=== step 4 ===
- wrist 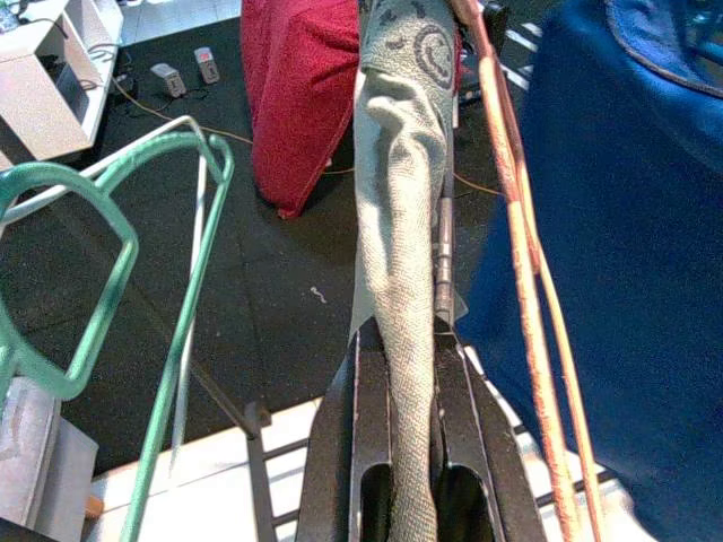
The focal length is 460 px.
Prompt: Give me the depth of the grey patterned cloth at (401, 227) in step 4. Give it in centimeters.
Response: 9.2 cm

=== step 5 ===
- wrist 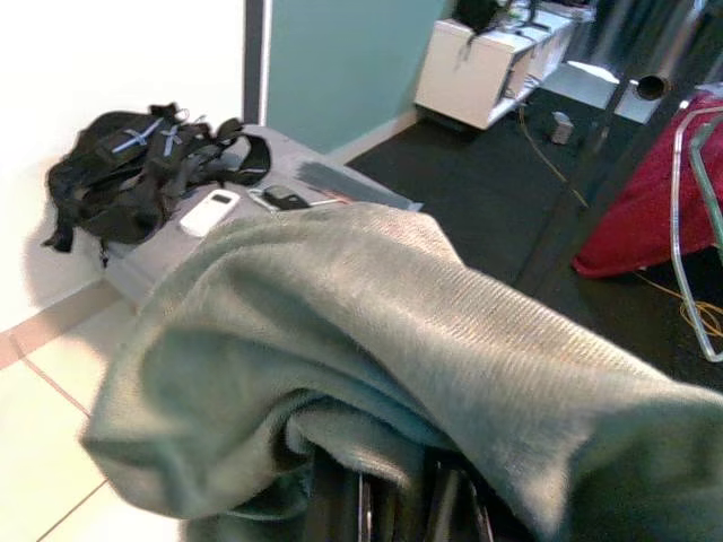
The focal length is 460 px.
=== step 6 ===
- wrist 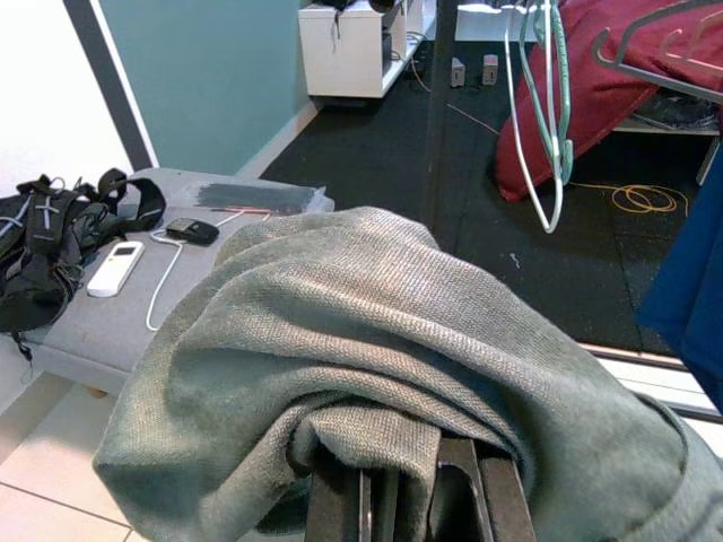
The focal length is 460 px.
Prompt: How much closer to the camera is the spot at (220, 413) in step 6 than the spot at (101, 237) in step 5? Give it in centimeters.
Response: 66.4 cm

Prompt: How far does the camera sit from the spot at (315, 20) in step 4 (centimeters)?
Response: 112.0 cm

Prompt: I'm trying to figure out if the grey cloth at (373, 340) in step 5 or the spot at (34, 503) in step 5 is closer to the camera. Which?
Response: the grey cloth at (373, 340) in step 5

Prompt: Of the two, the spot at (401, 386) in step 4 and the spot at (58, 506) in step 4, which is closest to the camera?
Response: the spot at (401, 386) in step 4

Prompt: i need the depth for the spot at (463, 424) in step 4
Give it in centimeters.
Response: 7.2 cm

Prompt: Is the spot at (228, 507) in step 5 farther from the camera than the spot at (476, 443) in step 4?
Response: yes

